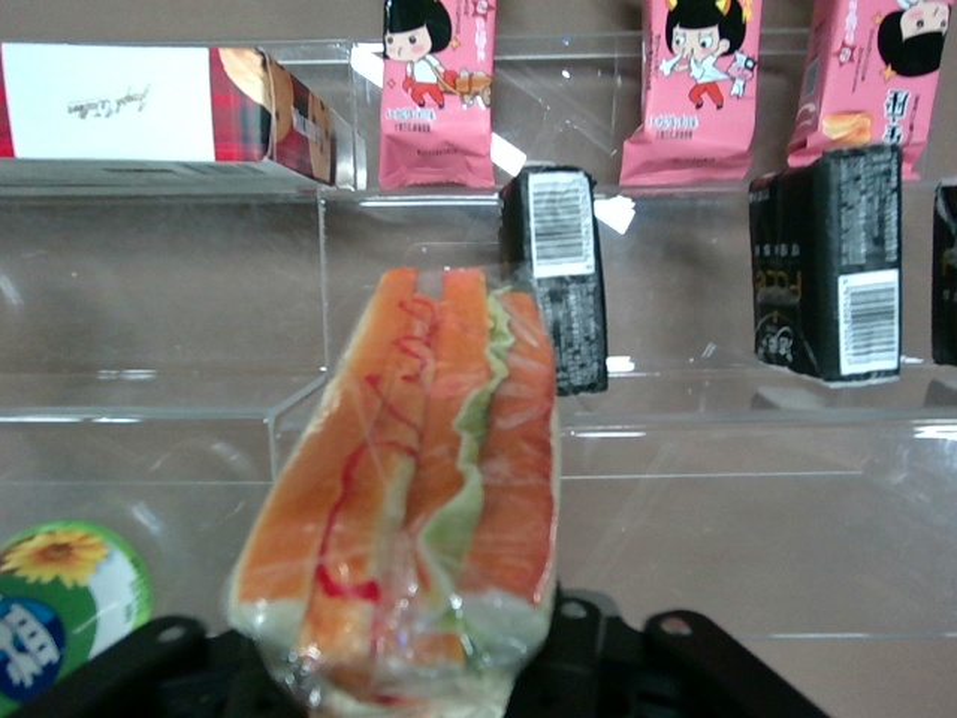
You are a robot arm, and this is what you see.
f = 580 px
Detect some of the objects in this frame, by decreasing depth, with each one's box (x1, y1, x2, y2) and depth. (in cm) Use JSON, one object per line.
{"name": "pink snack bag", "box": [380, 0, 496, 188], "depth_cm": 24.9}
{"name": "pink snack bag", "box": [788, 0, 951, 180], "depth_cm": 24.4}
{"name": "pink snack bag", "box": [621, 0, 763, 185], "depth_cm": 24.3}
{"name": "red plaid cookie box", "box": [0, 43, 335, 184], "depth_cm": 20.5}
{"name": "black box", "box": [749, 145, 902, 383], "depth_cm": 18.0}
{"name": "black box", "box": [499, 166, 609, 395], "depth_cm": 17.8}
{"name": "green round container", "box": [0, 521, 153, 717], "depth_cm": 16.0}

